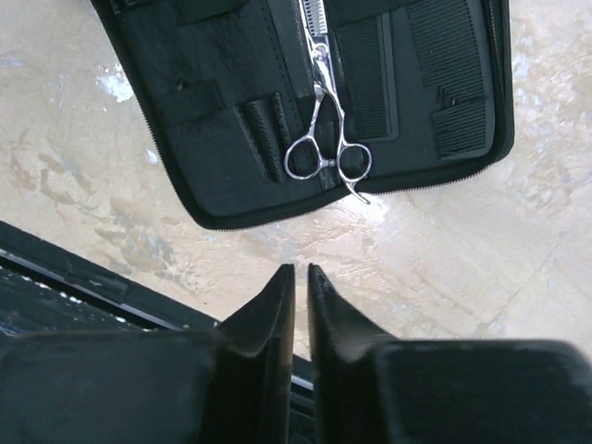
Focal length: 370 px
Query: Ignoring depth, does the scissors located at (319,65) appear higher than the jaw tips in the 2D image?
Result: Yes.
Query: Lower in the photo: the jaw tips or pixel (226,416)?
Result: In the photo, pixel (226,416) appears lower than the jaw tips.
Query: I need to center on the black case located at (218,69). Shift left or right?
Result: Easy: left.
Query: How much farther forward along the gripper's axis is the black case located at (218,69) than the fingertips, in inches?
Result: I'd say 5.0 inches.
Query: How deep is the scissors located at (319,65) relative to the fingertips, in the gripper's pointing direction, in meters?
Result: The scissors located at (319,65) is 0.129 meters ahead.
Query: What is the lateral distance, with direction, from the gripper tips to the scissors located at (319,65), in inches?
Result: Close to 0.4 inches to the right.
